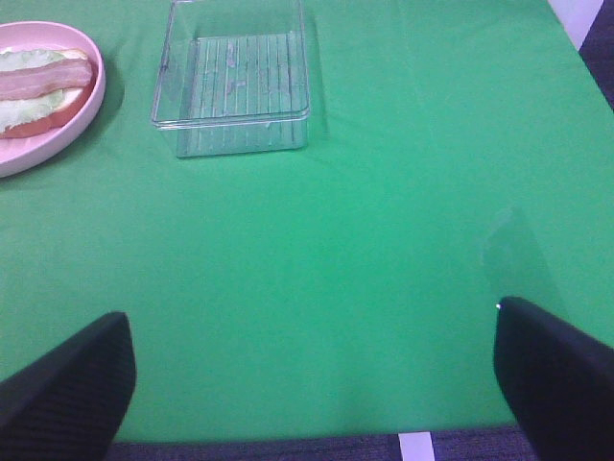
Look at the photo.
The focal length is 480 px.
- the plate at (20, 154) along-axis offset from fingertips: 30.0 centimetres.
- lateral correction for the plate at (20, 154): Left.
